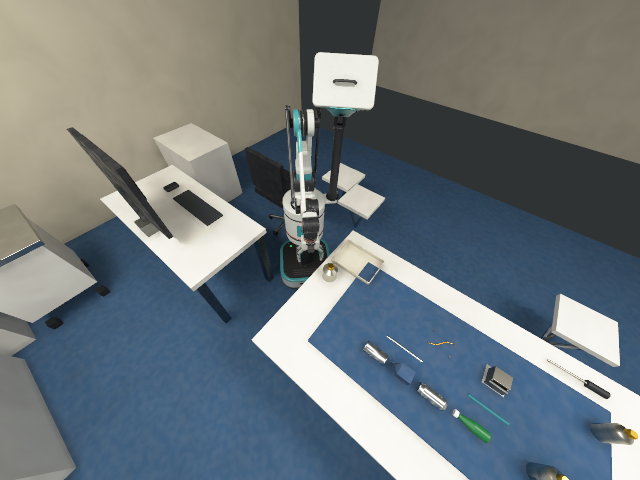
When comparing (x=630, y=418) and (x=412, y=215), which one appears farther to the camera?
(x=412, y=215)

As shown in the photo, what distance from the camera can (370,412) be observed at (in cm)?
100.1

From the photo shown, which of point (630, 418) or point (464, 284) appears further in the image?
point (464, 284)

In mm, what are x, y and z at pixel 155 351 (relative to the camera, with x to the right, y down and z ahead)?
(-1276, 865, 1786)

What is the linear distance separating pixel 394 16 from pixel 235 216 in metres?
5.415

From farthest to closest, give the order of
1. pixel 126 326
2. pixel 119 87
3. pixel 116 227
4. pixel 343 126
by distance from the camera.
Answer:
pixel 116 227 > pixel 119 87 > pixel 126 326 > pixel 343 126

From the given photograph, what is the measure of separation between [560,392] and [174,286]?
2.687 metres

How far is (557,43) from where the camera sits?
137.46 inches

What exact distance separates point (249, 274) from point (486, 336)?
73.59 inches

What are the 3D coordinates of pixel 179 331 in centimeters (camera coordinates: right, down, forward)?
(-114.9, 74.9, 188.3)

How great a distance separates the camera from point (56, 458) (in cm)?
133.1

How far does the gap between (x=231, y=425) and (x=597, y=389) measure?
2.000 meters

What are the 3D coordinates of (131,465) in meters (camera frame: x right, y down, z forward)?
(-1.144, 1.368, 1.397)

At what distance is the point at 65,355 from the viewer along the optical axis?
5.734ft

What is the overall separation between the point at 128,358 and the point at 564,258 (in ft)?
13.827

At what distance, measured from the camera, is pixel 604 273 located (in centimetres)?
237.9

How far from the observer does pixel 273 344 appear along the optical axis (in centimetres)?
115.7

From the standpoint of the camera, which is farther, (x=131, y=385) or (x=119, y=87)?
(x=119, y=87)

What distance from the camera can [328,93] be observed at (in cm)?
98.1

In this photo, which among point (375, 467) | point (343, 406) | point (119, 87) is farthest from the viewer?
point (119, 87)

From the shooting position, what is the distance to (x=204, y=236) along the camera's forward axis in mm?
1589

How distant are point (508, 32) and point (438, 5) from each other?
4.142 feet

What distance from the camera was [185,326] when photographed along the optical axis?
6.263 feet
